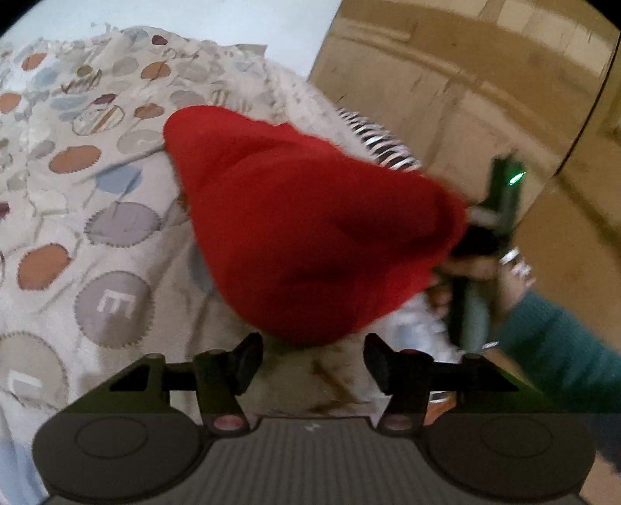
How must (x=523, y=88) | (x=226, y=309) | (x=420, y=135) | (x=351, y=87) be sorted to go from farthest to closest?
1. (x=351, y=87)
2. (x=420, y=135)
3. (x=523, y=88)
4. (x=226, y=309)

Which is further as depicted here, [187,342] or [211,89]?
[211,89]

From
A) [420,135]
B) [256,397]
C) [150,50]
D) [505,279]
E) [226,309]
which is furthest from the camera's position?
[420,135]

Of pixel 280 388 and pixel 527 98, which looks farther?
pixel 527 98

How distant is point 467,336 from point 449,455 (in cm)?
22.6

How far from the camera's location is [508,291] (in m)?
0.226

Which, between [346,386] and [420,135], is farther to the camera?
[420,135]

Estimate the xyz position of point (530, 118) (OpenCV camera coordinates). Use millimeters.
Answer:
(591, -414, 535)

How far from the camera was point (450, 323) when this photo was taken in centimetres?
24.8

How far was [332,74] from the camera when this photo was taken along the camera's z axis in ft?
3.947

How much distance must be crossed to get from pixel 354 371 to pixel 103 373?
150 mm

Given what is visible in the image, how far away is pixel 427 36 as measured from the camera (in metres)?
0.731

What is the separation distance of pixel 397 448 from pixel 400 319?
6.36 inches

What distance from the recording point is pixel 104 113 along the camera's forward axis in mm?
276

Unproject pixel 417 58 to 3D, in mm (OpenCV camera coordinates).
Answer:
(379, -774, 794)

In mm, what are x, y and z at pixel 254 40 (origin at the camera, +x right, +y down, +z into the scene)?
(-301, -1154, 1087)

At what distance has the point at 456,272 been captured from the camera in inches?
9.32

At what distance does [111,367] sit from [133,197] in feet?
0.508

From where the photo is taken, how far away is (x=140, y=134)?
0.276 metres

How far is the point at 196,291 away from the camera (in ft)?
0.617

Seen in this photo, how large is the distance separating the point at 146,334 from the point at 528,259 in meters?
0.831

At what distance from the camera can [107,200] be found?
0.200m
